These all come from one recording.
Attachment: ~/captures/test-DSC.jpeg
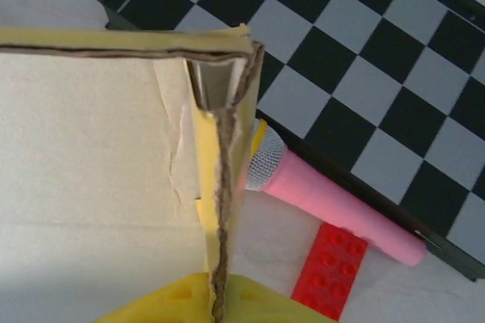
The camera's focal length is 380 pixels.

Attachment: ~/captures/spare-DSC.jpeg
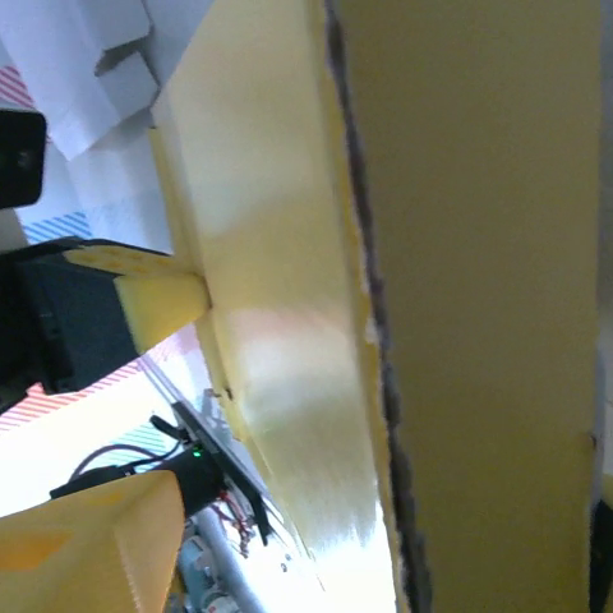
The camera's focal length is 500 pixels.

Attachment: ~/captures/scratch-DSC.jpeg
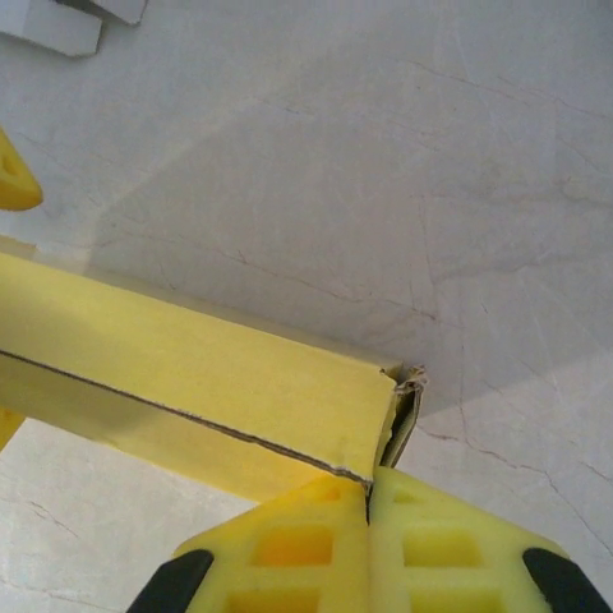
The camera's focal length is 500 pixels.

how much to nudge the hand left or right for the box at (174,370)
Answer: left by 39 millimetres
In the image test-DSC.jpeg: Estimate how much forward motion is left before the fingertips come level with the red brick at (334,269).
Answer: 136 millimetres
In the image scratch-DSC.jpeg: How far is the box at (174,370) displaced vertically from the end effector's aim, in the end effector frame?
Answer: up by 17 millimetres
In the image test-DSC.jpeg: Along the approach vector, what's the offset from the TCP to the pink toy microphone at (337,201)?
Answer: 156 millimetres
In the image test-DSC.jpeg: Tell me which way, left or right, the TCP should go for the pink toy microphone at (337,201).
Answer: right
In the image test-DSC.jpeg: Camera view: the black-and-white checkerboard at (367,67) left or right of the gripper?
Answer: right
